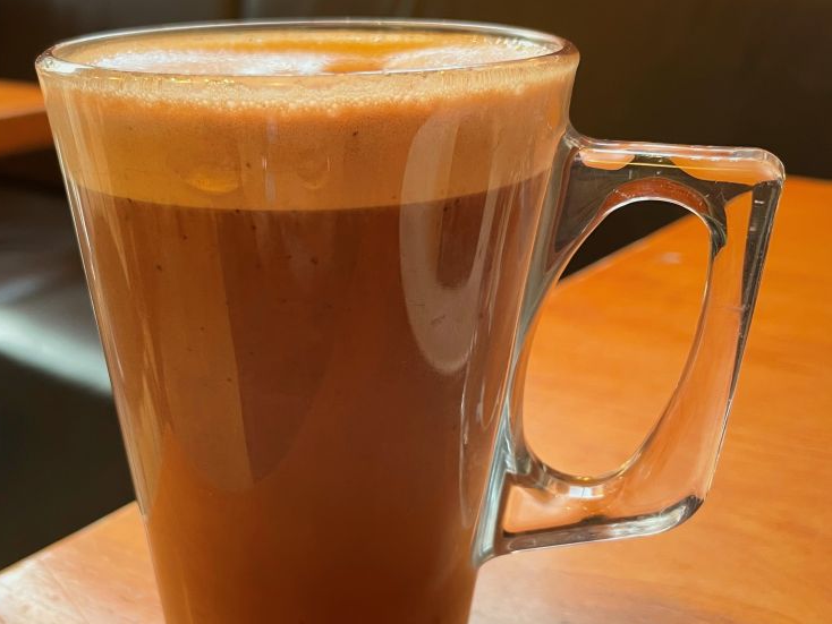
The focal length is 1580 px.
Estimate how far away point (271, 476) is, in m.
0.24
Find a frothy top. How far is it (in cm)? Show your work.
Pixel: (305, 112)
Endpoints: (51, 117), (563, 112)
Apparent span = √((563 - 51)² + (117 - 112)²) = 512 px
Physical span ≈ 7.2 cm
Depth = focal length · physical span / apparent span = 1580 · 7.2 / 512 = 22.2 cm
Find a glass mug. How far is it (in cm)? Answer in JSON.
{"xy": [361, 343], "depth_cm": 23.1}
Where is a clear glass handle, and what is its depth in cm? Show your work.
Pixel: (707, 364)
Endpoints: (585, 540), (701, 146)
Apparent span = √((701 - 585)² + (540 - 146)²) = 411 px
Physical span ≈ 6.7 cm
Depth = focal length · physical span / apparent span = 1580 · 6.7 / 411 = 25.8 cm
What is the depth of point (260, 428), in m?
0.24
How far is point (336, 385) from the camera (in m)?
0.23
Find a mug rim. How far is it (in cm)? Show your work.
Pixel: (525, 35)
Endpoints: (35, 62), (566, 40)
Apparent span = √((566 - 35)² + (62 - 40)²) = 531 px
Physical span ≈ 8.8 cm
Depth = focal length · physical span / apparent span = 1580 · 8.8 / 531 = 26.2 cm
